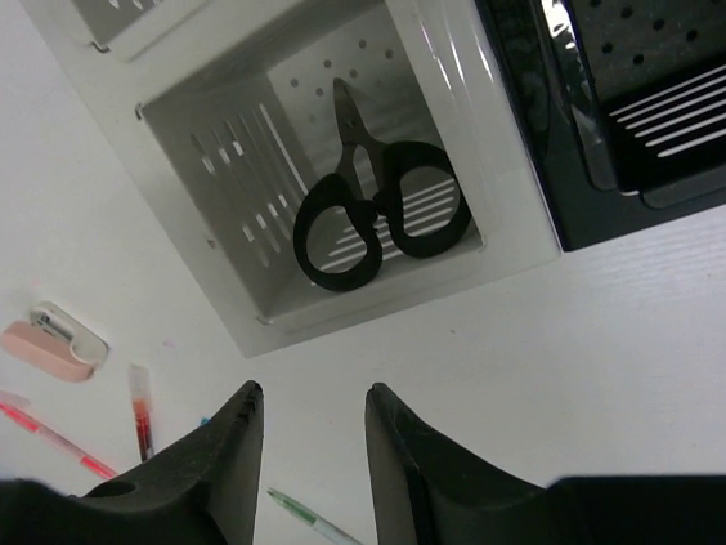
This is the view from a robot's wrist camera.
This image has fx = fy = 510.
Adding atmospheric haze in post, where far objects fade toward gray, which of the pink eraser or the scissors would keep more of its original color?

The scissors

If this photo were flipped vertically, which side of the pink eraser would the scissors appear on, left or right?

Right

If you listed the objects in the order a Hebrew reader scans a line, which comes first, the scissors or the pink eraser?

The scissors

Is `depth(the pink eraser) - depth(the scissors)` positive or negative?

Positive

